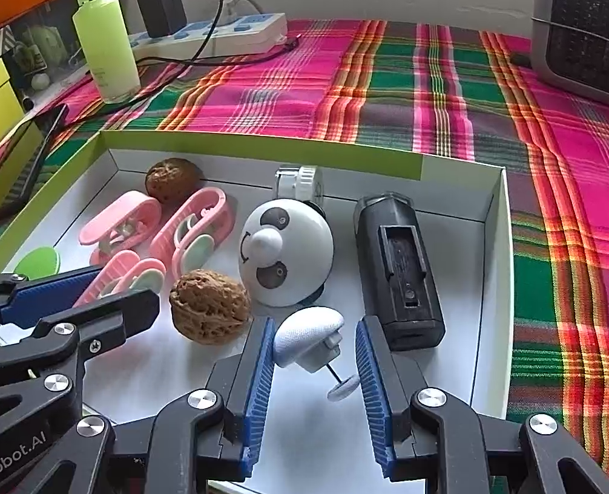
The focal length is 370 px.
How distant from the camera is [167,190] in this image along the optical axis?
0.19 meters

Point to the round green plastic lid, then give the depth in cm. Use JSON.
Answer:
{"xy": [39, 262], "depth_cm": 14.5}

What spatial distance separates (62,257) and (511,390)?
0.24m

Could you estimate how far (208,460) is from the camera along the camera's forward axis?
6.5 cm

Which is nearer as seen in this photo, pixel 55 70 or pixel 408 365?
pixel 408 365

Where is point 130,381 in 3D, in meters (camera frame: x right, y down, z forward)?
(-0.073, 0.057, 0.137)

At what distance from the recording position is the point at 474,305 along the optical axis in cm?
14.0

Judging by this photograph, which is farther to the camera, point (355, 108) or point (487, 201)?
point (355, 108)

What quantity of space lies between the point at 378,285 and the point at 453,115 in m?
0.16

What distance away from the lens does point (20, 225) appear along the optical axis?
0.17 metres

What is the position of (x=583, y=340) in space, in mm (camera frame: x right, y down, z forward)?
(117, 41, 121)

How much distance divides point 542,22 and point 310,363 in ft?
1.04

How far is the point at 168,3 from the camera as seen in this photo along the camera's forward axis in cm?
35.7

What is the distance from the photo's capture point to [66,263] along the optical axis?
18.5 cm

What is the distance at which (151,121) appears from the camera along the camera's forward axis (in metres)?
0.28

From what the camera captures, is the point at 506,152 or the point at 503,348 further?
the point at 506,152

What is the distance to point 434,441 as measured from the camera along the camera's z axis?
6.8 centimetres

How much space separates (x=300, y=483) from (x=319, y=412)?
2.7 centimetres
